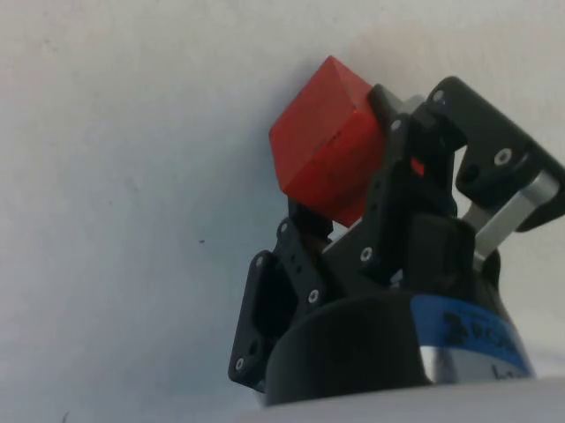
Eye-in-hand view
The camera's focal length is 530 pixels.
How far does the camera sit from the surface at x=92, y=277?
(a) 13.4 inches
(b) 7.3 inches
(a) 13.4 inches
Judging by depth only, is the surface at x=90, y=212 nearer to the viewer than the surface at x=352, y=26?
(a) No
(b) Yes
(a) No
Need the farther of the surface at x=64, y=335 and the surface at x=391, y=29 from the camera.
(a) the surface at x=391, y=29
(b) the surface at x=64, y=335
(b) the surface at x=64, y=335
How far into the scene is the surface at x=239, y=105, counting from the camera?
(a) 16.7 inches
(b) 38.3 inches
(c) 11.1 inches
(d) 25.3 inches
(c) 11.1 inches
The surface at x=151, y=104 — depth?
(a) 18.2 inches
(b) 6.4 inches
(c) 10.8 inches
(c) 10.8 inches
